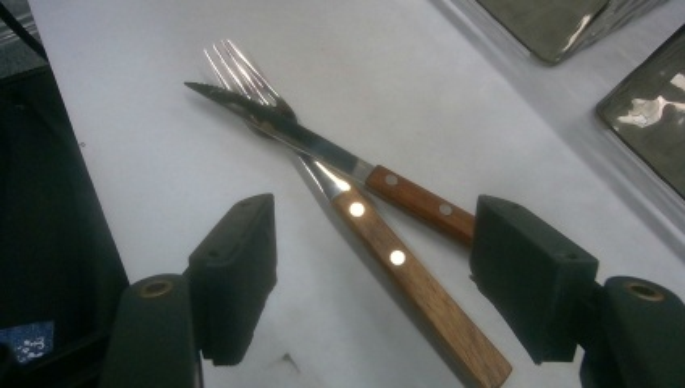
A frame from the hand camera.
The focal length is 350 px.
The spot at (136, 36): more than 9 centimeters from the lens or not? Reply YES or NO.

YES.

For this photo, is the spot at (180, 261) or the spot at (147, 105) closer to the camera?

spot at (180, 261)

Next: depth of the spot at (112, 39) minus depth of the spot at (435, 338). Measure in centimeters. Just the number.

5.7

Checking: how far is the knife at (338, 167) from my camera right now (centimeters)? Just the number.

16.5

How far off is the spot at (147, 105) from the knife at (338, 167) (centimeters)? Just the number.

11.0

